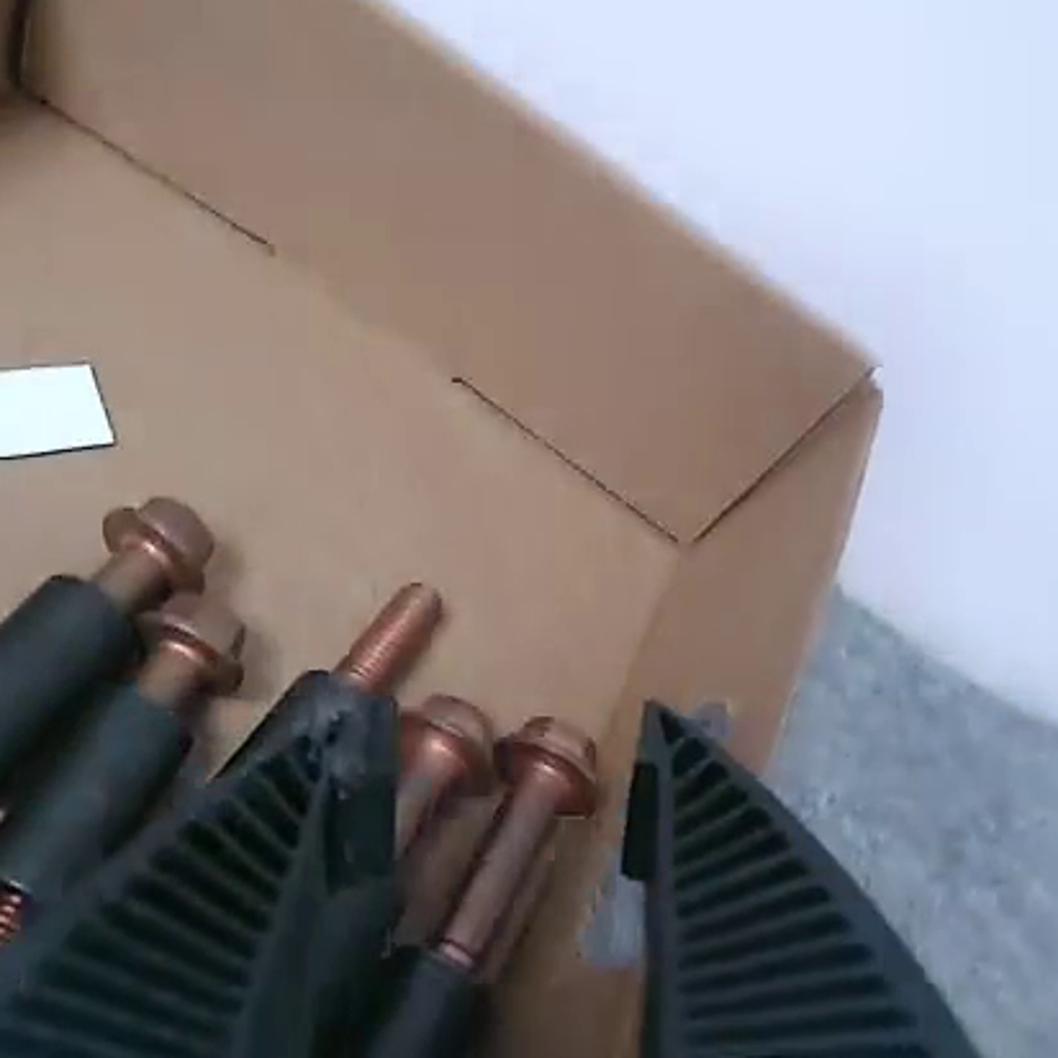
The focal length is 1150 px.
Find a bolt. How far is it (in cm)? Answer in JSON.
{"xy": [550, 761], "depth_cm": 20.8}
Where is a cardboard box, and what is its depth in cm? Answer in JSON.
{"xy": [389, 327], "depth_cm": 26.0}
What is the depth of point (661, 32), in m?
0.223
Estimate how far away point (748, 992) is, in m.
0.087
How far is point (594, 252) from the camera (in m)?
0.226
